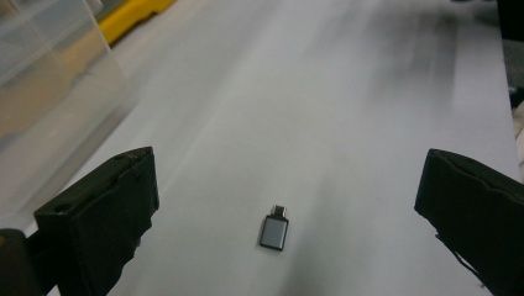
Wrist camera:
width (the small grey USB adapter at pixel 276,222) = 1.4 cm
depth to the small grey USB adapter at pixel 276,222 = 16.3 cm
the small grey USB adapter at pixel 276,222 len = 2.6 cm
